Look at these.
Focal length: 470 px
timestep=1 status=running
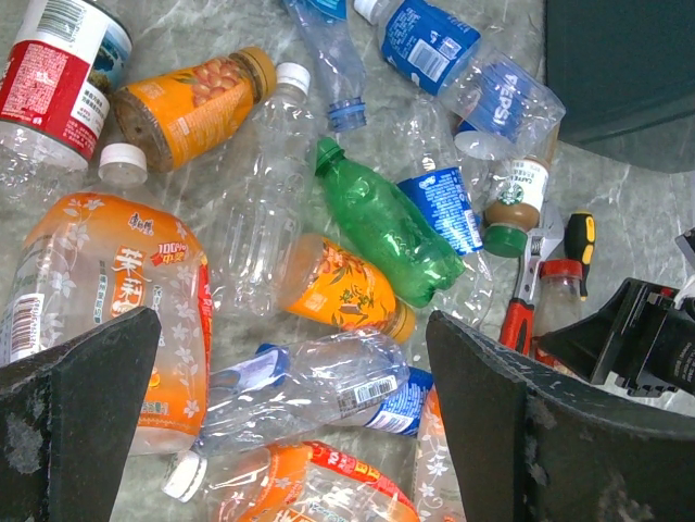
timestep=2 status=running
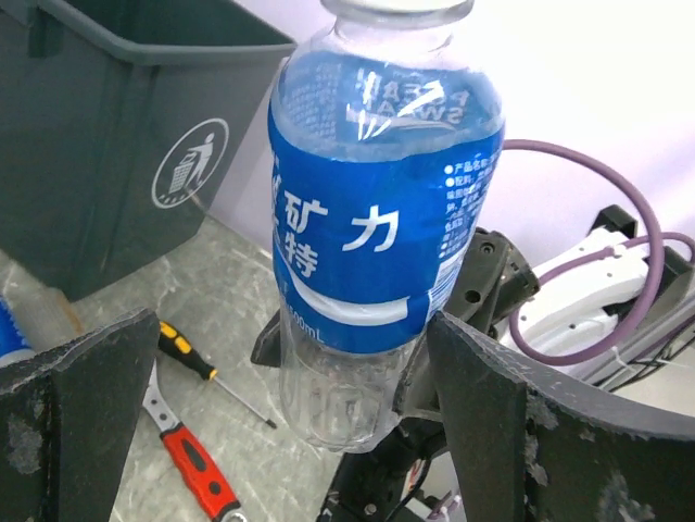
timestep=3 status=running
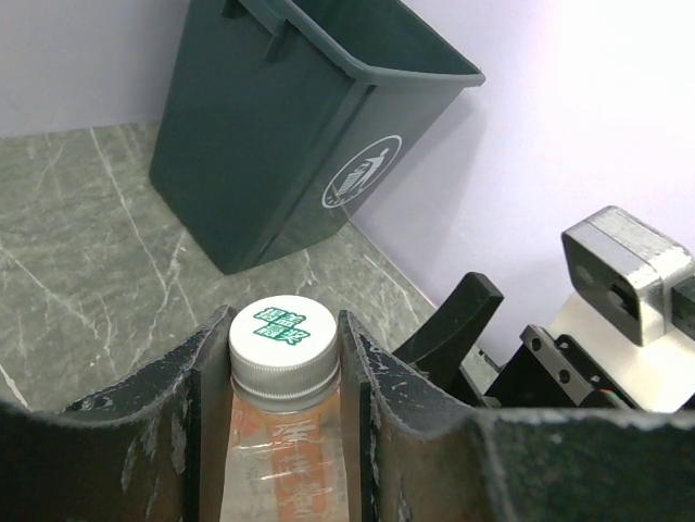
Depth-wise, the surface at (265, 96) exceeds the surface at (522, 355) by 10 in.
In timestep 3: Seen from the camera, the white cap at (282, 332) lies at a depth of 5 in.
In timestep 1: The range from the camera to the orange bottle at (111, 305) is 10 in.
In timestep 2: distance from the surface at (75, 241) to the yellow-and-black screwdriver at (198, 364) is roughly 8 in
